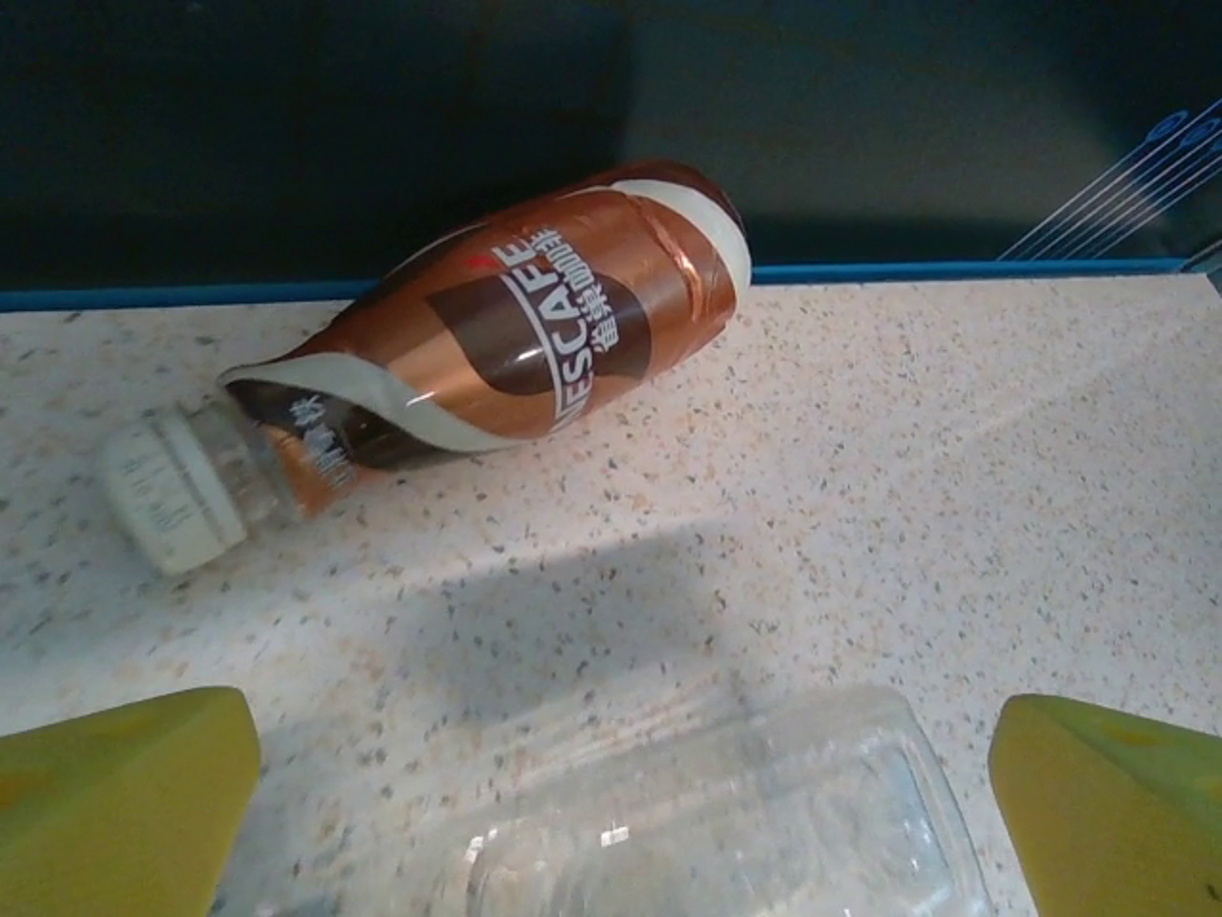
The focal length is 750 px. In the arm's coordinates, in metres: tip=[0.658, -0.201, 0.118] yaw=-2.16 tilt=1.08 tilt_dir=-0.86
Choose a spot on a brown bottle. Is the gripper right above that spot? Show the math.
Brown bottle: at (514, 327)
Where the gripper would land: (435, 804)
Gap right in the image: about -0.008 m, ignoring height (the point only appears right of the landing spot because of the viewpoint)
Gap up in the image: about 0.093 m
Image right, in the arm's axes = (cos(yaw), sin(yaw)) = (cos(-2.16), sin(-2.16)) = (-0.556, -0.831)
Image up, in the arm's axes = (-sin(yaw), cos(yaw)) = (0.831, -0.556)
Move = gap right * image right + gap up * image up = -0.008 * (-0.556, -0.831) + 0.093 * (0.831, -0.556) = (0.082, -0.045) m
Target = tip + move = (0.658, -0.201) + (0.082, -0.045) = (0.740, -0.246) m
Length of the move = sqrt(0.082^2 + (-0.045)^2) = 0.094 m
Lined up (within 0.02 m)? 0.094 >= 0.02, so no
